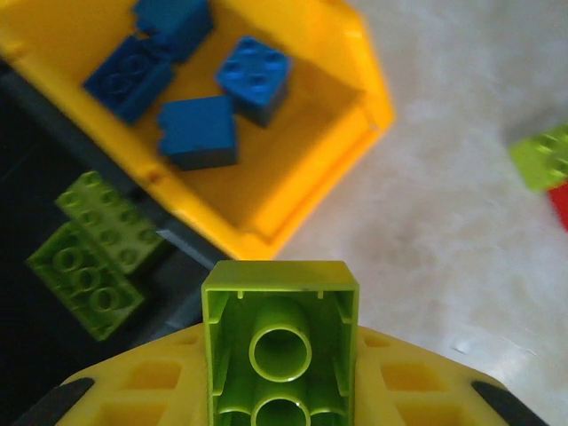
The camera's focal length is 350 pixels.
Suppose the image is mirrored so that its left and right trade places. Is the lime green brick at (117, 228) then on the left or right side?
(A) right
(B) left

A

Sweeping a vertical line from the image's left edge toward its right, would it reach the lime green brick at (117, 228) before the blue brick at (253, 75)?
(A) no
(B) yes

B

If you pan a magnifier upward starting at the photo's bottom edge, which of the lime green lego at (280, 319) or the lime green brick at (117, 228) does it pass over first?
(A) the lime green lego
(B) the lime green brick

A

